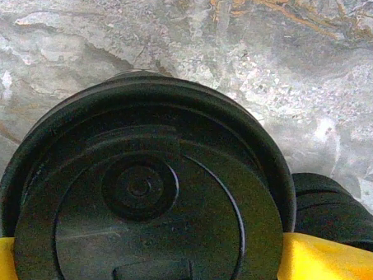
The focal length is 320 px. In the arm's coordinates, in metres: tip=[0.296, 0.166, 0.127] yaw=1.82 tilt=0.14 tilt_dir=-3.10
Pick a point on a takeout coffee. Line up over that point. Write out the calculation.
Takeout coffee: pixel (143, 212)
Spot straight below the gripper: (151, 251)
Gap right in the picture: about -0.003 m
Gap up in the picture: about 0.017 m
Picture right, in the arm's axes = (cos(yaw), sin(yaw)) = (cos(1.82), sin(1.82)) = (-0.247, 0.969)
Picture up, in the arm's axes = (-sin(yaw), cos(yaw)) = (-0.969, -0.247)
Move = gap right * picture right + gap up * picture up = -0.003 * (-0.247, 0.969) + 0.017 * (-0.969, -0.247) = (-0.016, -0.007) m
Goal = tip + move = (0.296, 0.166) + (-0.016, -0.007) = (0.280, 0.159) m
Distance to move = sqrt((-0.016)^2 + (-0.007)^2) = 0.017 m
Lined up before moving (within 0.02 m)? 0.017 < 0.02, so yes
